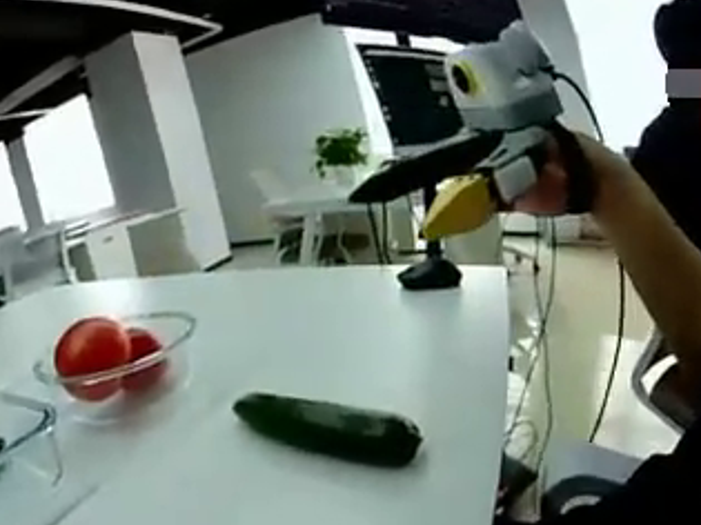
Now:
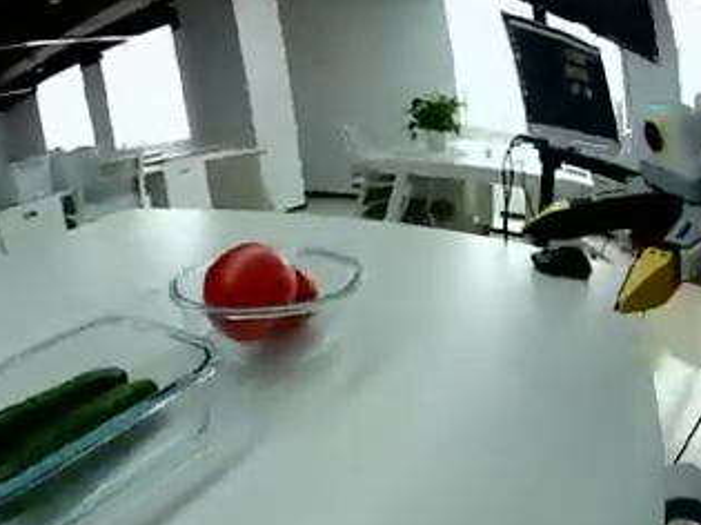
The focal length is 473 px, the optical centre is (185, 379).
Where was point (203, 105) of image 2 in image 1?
[123, 170]
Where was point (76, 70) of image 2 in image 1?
[0, 147]
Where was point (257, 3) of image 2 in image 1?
[164, 63]
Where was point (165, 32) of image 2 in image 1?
[81, 102]
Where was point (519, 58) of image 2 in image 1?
[380, 85]
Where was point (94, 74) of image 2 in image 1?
[17, 150]
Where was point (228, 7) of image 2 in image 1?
[136, 71]
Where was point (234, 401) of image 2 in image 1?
[93, 451]
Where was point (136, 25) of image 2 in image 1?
[53, 98]
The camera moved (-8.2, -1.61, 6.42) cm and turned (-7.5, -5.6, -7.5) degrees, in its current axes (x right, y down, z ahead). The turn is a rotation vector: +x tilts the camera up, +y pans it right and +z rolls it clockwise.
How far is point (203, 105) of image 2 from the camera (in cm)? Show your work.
Match in image 1: (123, 170)
Lens distortion: too large to triangulate
Estimated depth ~ 393.2 cm
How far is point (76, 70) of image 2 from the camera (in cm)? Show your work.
Match in image 1: (0, 147)
Lens distortion: too large to triangulate
Estimated depth ~ 525.7 cm
